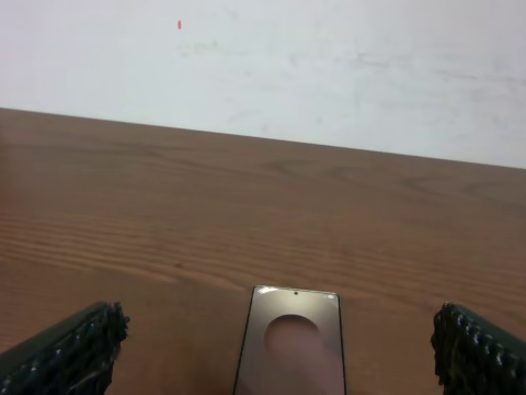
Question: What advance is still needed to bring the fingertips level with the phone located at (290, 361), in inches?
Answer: Estimated 4.5 in.

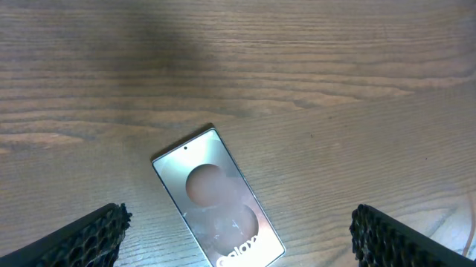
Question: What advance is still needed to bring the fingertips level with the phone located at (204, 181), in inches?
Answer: Estimated 5.4 in.

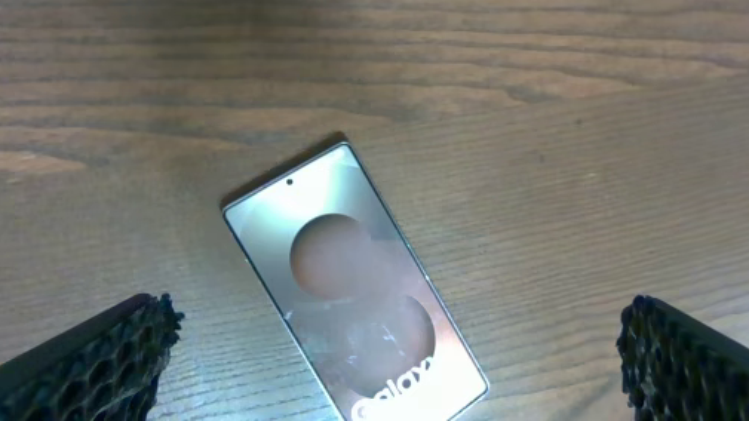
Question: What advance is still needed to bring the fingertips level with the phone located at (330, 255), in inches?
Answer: Estimated 5.3 in.

